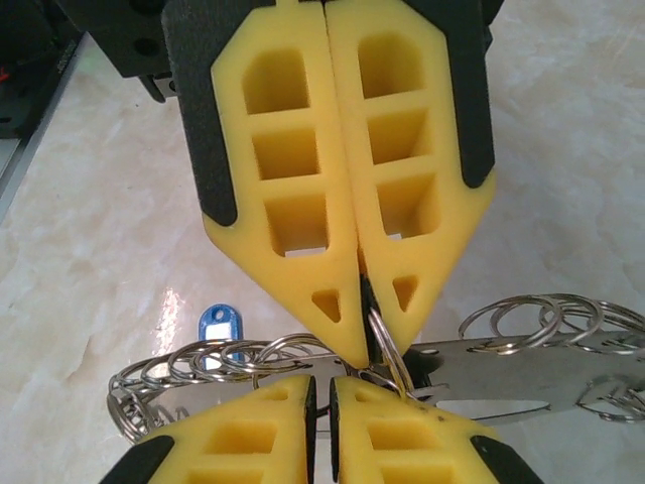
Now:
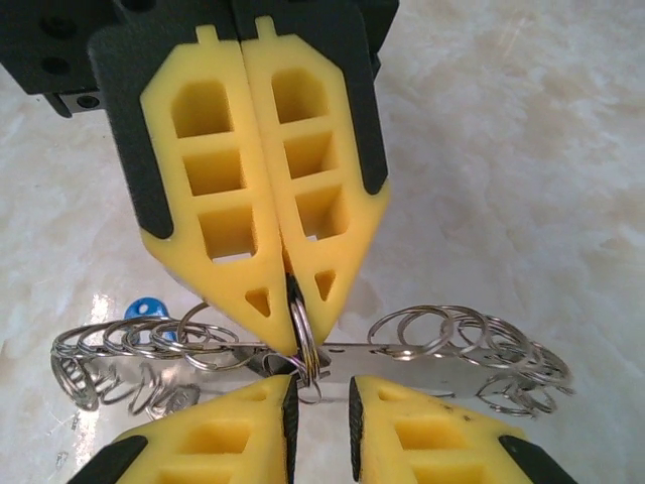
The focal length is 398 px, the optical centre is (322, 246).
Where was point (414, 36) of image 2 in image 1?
[516, 44]
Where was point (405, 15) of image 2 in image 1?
[507, 21]
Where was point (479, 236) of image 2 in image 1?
[588, 270]
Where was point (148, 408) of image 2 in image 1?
hidden
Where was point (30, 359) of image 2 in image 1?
[111, 357]
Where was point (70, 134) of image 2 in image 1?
[162, 139]
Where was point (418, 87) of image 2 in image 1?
[519, 99]
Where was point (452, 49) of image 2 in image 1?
[559, 58]
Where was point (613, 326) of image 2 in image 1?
out of view
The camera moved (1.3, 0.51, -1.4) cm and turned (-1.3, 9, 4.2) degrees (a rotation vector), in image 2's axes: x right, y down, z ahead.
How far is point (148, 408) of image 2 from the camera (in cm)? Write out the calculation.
In image 1: hidden, so can't triangulate
Depth ≈ 19.2 cm
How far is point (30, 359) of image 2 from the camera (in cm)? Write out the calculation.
In image 1: (111, 357)
Lens distortion: small
Without the rotation = (111, 357) rotated by (1.3, -9, -4.2) degrees = (34, 377)
Shift in y = 377 - 359 = 18 px
Pixels from centre = 377 - 246 = 131 px
Depth = (focal length · move down - pixels from centre · move ahead) / shift = (398 · 0.51 - 131 · (-1.4)) / 18 = (202.98 - (-183.4)) / 18 = 386.38 / 18 = 21.5 cm
